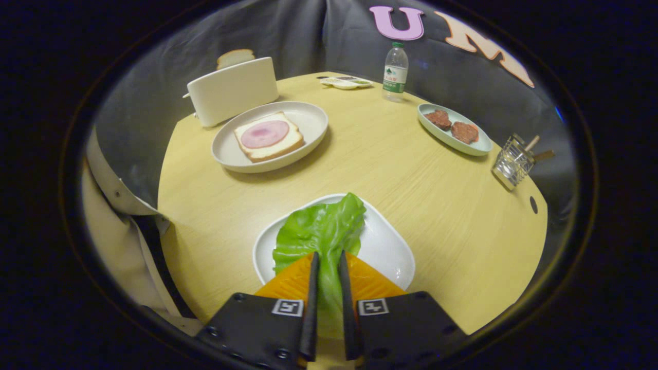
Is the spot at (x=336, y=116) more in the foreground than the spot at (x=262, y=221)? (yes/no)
No.

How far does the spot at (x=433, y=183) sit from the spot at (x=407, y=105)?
33.2 cm.

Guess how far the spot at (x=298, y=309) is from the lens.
6.0 cm.

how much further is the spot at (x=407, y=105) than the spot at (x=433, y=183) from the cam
17.5 cm.

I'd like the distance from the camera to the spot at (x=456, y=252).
15.4 cm.

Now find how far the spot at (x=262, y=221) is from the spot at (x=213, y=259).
8.9 cm.

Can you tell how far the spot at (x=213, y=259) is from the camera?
14.8 cm.

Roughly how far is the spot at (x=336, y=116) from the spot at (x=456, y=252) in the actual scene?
35.6 cm.

